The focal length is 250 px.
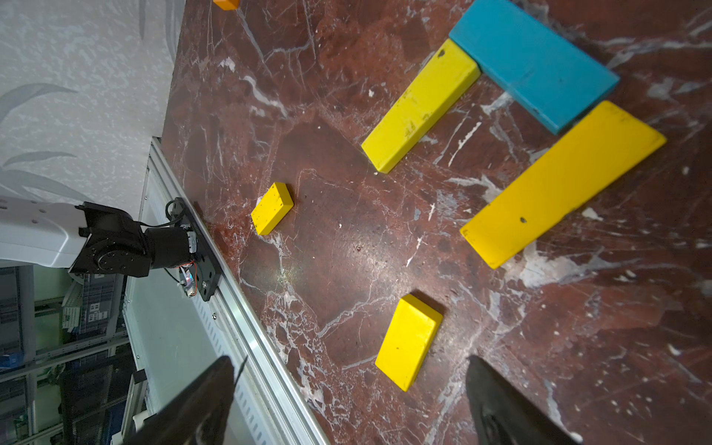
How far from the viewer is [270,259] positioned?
1.033 feet

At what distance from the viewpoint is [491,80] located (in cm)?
16.3

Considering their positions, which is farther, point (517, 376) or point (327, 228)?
point (327, 228)

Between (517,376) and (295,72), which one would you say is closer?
(517,376)

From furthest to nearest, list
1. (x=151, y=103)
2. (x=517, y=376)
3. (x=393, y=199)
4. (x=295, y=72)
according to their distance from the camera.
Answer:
1. (x=151, y=103)
2. (x=295, y=72)
3. (x=393, y=199)
4. (x=517, y=376)

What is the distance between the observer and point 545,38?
134mm

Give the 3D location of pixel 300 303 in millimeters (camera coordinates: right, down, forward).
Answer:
(-53, 83, 282)

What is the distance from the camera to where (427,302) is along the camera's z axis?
0.630 ft

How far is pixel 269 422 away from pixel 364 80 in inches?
15.15

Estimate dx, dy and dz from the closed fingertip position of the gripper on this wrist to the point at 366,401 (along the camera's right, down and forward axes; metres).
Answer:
(0.017, 0.101, 0.134)

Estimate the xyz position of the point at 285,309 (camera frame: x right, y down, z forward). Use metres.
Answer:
(-0.073, 0.095, 0.297)

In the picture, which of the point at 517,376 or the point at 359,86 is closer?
the point at 517,376

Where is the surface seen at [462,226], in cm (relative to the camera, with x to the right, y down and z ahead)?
(8.1, 0.1, 17.5)

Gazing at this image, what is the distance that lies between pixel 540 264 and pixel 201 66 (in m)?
0.526

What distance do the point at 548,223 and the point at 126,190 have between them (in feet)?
2.688

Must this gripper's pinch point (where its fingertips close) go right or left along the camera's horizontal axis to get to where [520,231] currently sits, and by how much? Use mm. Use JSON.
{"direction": "right", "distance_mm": 98}

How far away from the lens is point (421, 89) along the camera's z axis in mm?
177

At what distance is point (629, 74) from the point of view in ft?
0.413

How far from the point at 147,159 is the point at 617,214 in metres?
0.802

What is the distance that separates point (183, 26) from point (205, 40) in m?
0.105

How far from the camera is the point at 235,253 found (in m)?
0.366

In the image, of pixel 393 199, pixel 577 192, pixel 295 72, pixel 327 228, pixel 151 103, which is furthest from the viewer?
pixel 151 103

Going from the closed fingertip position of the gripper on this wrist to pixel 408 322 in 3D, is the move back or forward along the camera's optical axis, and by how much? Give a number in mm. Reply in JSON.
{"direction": "forward", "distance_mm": 91}

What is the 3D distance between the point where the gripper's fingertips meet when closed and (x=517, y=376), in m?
0.130

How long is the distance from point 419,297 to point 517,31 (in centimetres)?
17.0

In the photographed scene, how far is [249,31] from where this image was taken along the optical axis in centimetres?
33.3

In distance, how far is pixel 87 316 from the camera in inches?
78.37
